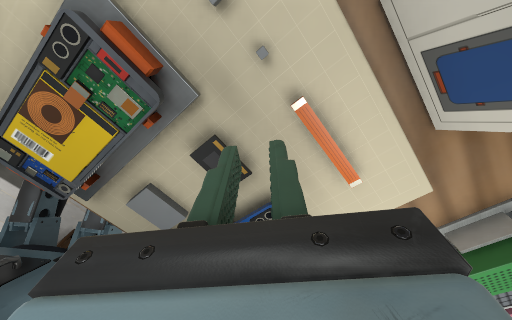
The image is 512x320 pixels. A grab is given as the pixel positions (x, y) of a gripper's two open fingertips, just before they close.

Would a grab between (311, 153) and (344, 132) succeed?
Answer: Yes

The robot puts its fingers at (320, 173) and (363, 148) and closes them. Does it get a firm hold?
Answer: Yes

